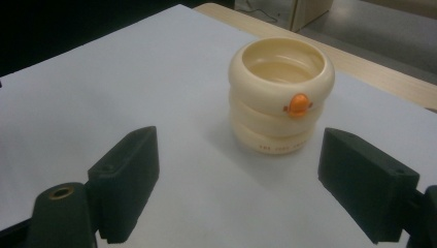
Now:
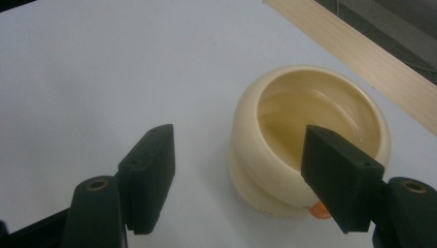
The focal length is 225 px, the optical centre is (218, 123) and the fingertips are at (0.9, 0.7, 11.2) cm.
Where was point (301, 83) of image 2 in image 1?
[267, 52]
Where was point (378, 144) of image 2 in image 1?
[324, 68]
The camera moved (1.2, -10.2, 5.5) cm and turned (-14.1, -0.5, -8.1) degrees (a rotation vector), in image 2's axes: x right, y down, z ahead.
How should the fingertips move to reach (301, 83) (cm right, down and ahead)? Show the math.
Match in image 1: (267, 52)
Lens distortion: small
With the camera's turn undone = (267, 52) rotated by (14.1, 0.5, 8.1) degrees = (290, -6)
Disparity in y = -6 - 83 = -89 px
Pixels from centre = -6 - 123 = -129 px
Depth = (focal length · move down - pixels from centre · move ahead) / disparity = (225 · (-10.2) - (-129) · 5.5) / (-89) = (-2295 - (-709.5)) / (-89) = -1585.5 / (-89) = 17.8 cm
Right of the camera = (x - centre x) · depth / focal length = (301 - 218) · 17.8 / 225 = 6.6 cm
Down from the camera = (y - centre y) · depth / focal length = (83 - 123) · 17.8 / 225 = -3.2 cm
From the fingertips = (right, down, depth) - fingertips = (6.6, -3.2, 17.8) - (0.9, 0.7, 11.2) = (5.7, -3.9, 6.6) cm
Is that point where the fingertips would close? no
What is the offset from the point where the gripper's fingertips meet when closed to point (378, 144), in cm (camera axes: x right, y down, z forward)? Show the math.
Match in image 1: (324, 68)
Lens distortion: small
With the camera's turn undone = (324, 68) rotated by (14.1, 0.5, 8.1) degrees = (347, 22)
Disparity in y = 22 - 144 = -122 px
Pixels from centre = 22 - 123 = -101 px
Depth = (focal length · move down - pixels from centre · move ahead) / disparity = (225 · (-10.2) - (-101) · 5.5) / (-122) = (-2295 - (-555.5)) / (-122) = -1739.5 / (-122) = 14.3 cm
Right of the camera = (x - centre x) · depth / focal length = (378 - 218) · 14.3 / 225 = 10.2 cm
Down from the camera = (y - centre y) · depth / focal length = (144 - 123) · 14.3 / 225 = 1.3 cm
From the fingertips = (right, down, depth) - fingertips = (10.2, 1.3, 14.3) - (0.9, 0.7, 11.2) = (9.3, 0.6, 3.1) cm
Is that point where the fingertips would close? no
